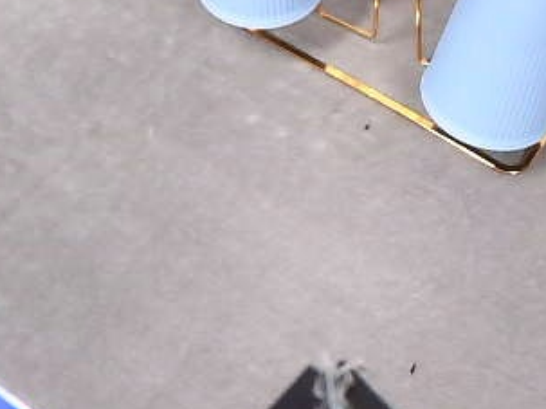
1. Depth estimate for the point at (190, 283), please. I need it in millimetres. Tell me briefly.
I'd estimate 467 mm.
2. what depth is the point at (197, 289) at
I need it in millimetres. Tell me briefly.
It's roughly 465 mm from the lens.
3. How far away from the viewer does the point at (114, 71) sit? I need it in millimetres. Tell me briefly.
The depth is 551 mm.
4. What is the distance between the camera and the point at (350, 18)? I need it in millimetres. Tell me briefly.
The camera is 566 mm from the point at (350, 18).
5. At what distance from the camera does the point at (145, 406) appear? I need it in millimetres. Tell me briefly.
About 432 mm from the camera.
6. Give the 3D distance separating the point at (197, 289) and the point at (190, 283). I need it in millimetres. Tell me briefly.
Approximately 6 mm.
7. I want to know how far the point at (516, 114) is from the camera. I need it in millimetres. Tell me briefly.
Somewhere near 435 mm.
